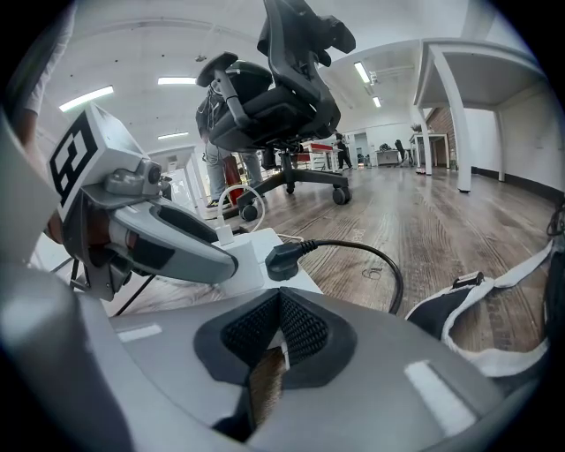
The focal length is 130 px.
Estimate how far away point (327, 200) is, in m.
0.56
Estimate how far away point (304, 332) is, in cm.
6.7
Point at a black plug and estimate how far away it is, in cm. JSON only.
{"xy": [281, 262], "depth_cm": 13.2}
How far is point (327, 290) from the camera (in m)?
0.14
